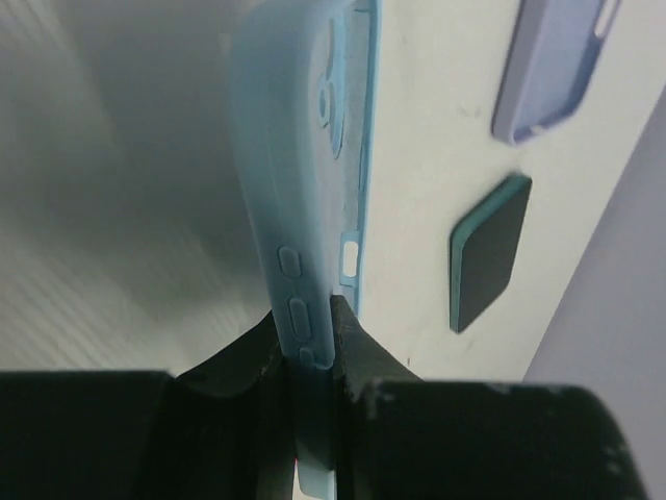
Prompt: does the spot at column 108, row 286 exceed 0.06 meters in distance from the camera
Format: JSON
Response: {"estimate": true}

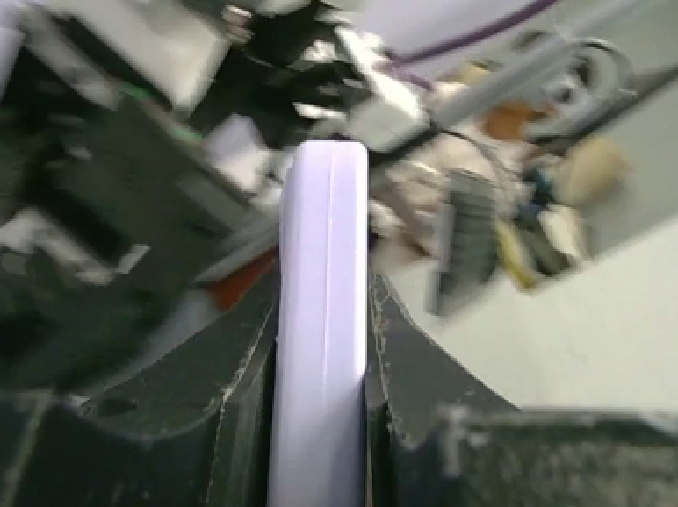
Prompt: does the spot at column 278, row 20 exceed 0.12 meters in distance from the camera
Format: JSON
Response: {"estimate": true}

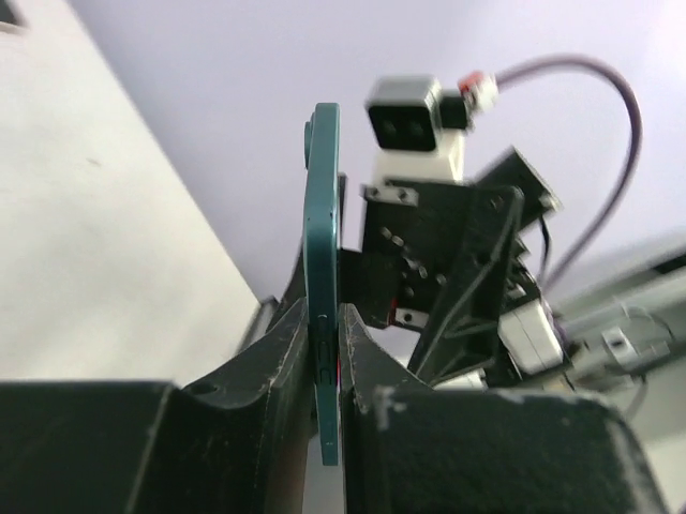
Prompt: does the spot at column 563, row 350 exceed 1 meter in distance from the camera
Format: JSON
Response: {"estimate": false}

